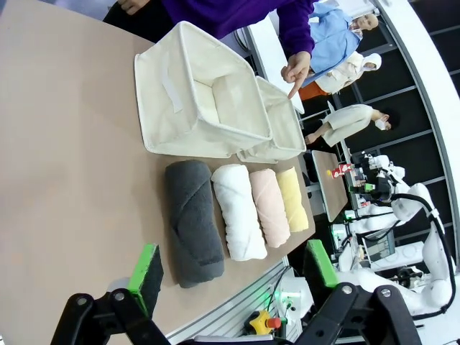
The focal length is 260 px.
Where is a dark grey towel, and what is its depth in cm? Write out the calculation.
Pixel: (197, 244)
Edge pixels: (184, 161), (202, 281)
Apparent span = √((202 - 184)² + (281 - 161)²) = 121 px
True span ≈ 20.4 cm
Depth = focal length · true span / apparent span = 260 · 20.4 / 121 = 43.8 cm
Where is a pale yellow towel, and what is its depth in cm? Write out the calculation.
Pixel: (288, 181)
Edge pixels: (285, 171), (300, 230)
Apparent span = √((300 - 285)² + (230 - 171)²) = 61 px
True span ≈ 20.8 cm
Depth = focal length · true span / apparent span = 260 · 20.8 / 61 = 88.7 cm
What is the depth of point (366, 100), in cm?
345.5
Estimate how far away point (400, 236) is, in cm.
334.0
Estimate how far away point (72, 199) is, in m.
0.309
